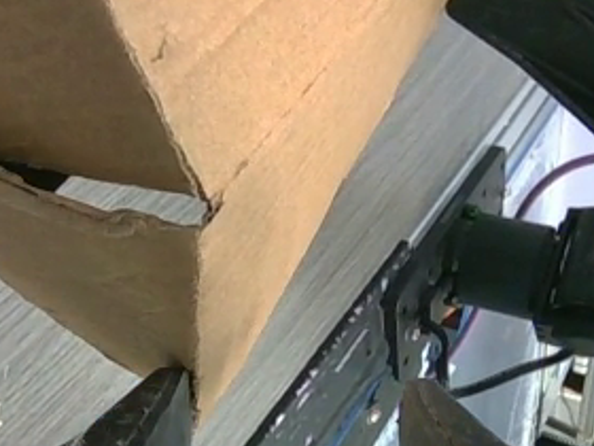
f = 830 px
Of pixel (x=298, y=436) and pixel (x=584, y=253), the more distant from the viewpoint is pixel (x=584, y=253).
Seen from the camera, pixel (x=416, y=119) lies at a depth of 46.9 cm.
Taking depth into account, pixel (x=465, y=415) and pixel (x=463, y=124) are 44.6 cm apart.
